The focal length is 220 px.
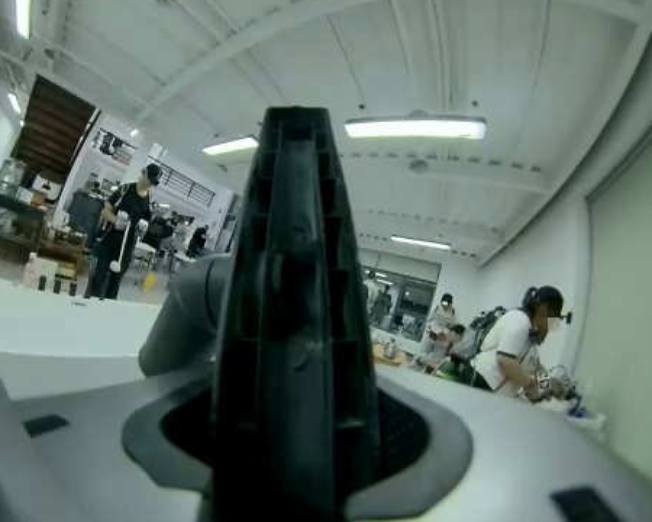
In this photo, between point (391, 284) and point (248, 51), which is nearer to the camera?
point (248, 51)

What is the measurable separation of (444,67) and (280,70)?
1410mm

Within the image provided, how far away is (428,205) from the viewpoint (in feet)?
11.75

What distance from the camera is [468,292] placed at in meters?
4.27

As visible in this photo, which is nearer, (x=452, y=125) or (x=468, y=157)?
(x=452, y=125)

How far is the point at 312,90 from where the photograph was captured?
70.68 inches

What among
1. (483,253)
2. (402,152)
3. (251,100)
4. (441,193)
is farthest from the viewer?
(483,253)

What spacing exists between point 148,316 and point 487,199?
4.11 meters

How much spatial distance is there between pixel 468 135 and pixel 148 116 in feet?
14.06

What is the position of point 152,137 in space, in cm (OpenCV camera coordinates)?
(-298.8, -217.8, 279.3)

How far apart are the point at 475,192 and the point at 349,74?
233.4 centimetres

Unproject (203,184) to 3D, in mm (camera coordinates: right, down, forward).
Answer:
(-3035, -1906, 4761)

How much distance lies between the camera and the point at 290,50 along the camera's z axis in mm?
1359

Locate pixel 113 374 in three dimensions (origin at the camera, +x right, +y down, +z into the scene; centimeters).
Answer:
(-89.8, 51.5, 63.4)

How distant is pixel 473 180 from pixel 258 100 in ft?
8.53

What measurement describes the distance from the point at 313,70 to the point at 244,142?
1.32 meters

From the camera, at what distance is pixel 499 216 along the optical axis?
3.12m

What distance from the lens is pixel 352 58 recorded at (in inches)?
53.57

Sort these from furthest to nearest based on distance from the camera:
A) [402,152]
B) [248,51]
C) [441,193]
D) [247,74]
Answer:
1. [441,193]
2. [402,152]
3. [247,74]
4. [248,51]

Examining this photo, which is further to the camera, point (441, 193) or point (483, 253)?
point (483, 253)

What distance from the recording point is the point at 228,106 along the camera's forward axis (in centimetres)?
221.1

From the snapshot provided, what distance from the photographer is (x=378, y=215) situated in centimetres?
469.6

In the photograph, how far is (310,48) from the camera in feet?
4.35
